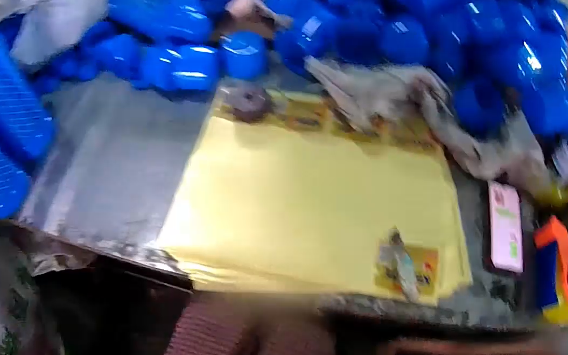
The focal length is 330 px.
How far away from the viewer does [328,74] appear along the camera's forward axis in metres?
0.520

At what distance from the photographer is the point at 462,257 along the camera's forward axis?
46.5 cm

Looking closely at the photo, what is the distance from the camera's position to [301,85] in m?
0.634

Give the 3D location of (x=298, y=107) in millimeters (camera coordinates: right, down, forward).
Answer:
(28, -132, 615)

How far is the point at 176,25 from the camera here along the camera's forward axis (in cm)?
61.7

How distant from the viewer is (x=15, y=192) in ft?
1.699

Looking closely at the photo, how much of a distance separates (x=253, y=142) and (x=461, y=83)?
0.414 m

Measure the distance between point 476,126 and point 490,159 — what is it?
0.099 meters

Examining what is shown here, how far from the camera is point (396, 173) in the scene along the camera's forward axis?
547mm

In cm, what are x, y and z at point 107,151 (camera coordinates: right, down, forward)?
(-32.4, -5.3, 55.2)

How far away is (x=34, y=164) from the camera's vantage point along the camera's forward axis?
0.555 metres

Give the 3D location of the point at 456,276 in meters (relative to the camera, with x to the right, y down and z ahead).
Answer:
(0.271, 0.146, 0.449)

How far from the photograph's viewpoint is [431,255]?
464 millimetres

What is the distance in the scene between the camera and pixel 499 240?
0.470 metres
